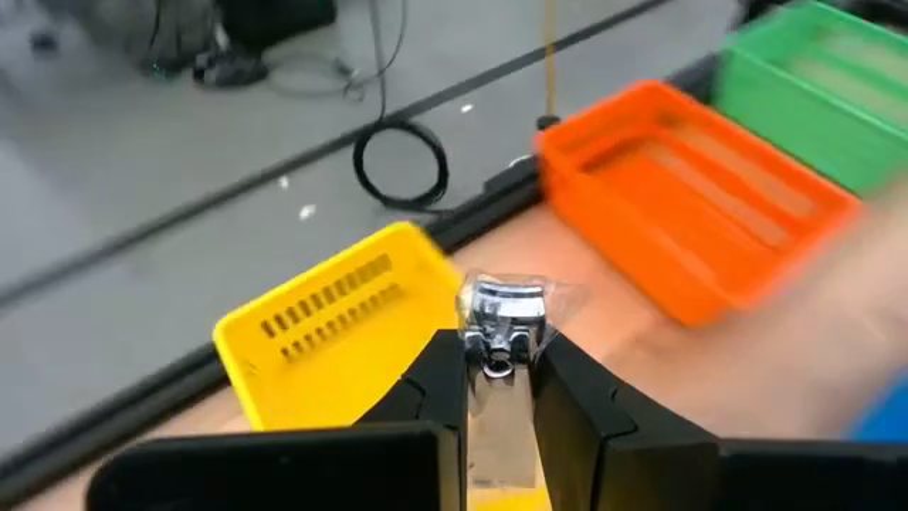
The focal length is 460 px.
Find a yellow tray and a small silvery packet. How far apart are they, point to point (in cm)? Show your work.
Yellow tray: at (336, 338), depth ≈ 26.6 cm
Small silvery packet: at (500, 304), depth ≈ 9.6 cm
Gap across the image ≈ 8.7 cm
Depth gap = 26.6 - 9.6 = 17.0 cm
Straight-line distance = √(gap across the image² + depth gap²) = √(8.7² + 17.0²) = 19.1 cm
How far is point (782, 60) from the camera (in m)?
0.40
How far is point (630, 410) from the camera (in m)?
0.07
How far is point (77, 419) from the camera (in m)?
0.23
